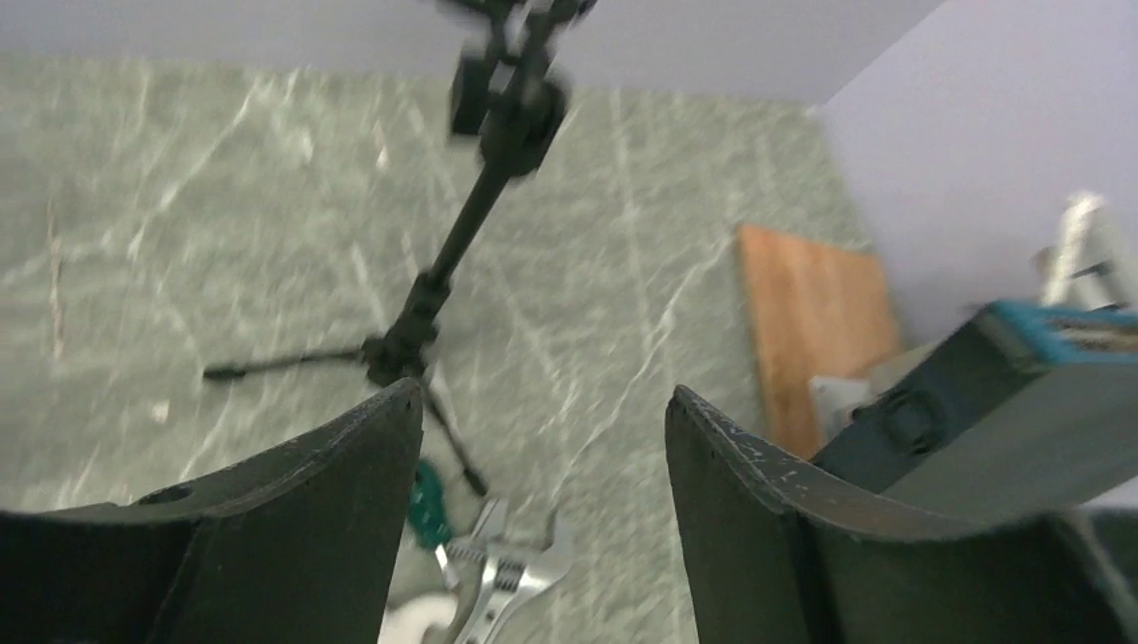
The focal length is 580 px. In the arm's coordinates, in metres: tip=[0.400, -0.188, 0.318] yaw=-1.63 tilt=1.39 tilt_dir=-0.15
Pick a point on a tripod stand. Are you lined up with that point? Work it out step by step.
Tripod stand: at (511, 114)
Spot straight below the gripper: (365, 534)
Offset right in the image ≈ -0.017 m (measured parallel to the ground, though from here the point appears right of the landing spot)
Offset up in the image ≈ 0.084 m
Image right, in the arm's axes = (cos(yaw), sin(yaw)) = (cos(-1.63), sin(-1.63)) = (-0.059, -0.998)
Image up, in the arm's axes = (-sin(yaw), cos(yaw)) = (0.998, -0.059)
Move = offset right × image right + offset up × image up = -0.017 × (-0.059, -0.998) + 0.084 × (0.998, -0.059) = (0.085, 0.012) m
New position = tip + move = (0.400, -0.188) + (0.085, 0.012) = (0.485, -0.176) m
Length of the move = √(0.085² + 0.012²) = 0.086 m
Lined up (within 0.02 m)? 0.086 ≥ 0.02, so no
